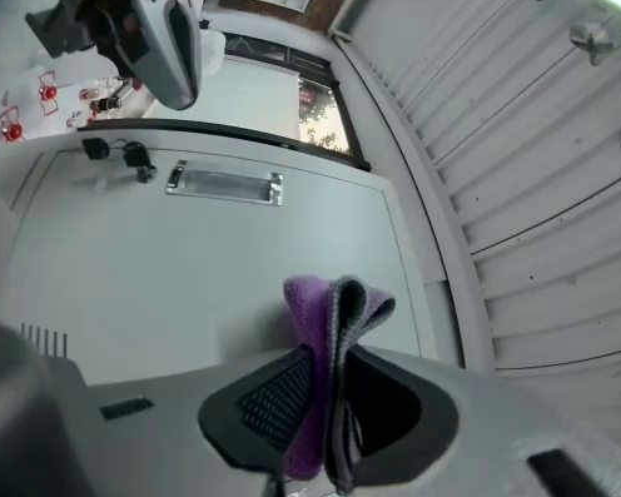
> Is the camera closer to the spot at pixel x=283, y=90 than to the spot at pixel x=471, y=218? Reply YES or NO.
NO
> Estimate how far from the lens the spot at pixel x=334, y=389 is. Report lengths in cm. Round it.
about 9 centimetres
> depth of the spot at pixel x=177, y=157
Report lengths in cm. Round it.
about 16 centimetres
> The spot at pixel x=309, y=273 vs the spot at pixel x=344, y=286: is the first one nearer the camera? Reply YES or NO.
NO
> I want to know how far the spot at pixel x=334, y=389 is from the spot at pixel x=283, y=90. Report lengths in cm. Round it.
about 240 centimetres
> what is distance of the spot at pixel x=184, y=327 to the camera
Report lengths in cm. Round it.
about 12 centimetres
